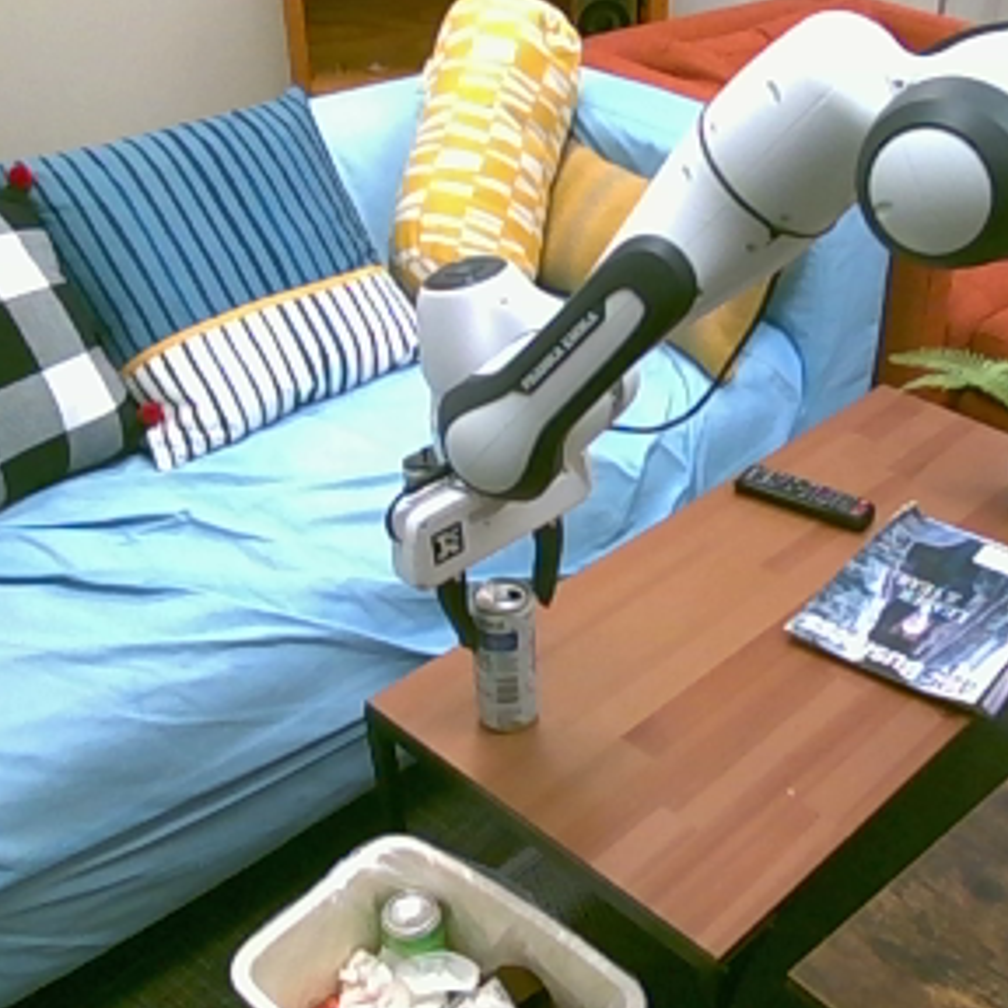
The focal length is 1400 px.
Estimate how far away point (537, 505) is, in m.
1.213
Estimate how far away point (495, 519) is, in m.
1.184
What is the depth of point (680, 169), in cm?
88.8
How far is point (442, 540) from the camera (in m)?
1.151
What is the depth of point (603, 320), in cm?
91.2
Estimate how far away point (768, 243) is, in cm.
88.7
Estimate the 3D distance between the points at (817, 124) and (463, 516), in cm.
47.6
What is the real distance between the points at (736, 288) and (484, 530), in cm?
36.4
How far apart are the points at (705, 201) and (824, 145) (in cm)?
8.6
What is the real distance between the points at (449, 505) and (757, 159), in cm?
42.1
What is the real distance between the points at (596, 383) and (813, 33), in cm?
25.9
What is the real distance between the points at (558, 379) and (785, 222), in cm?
18.5
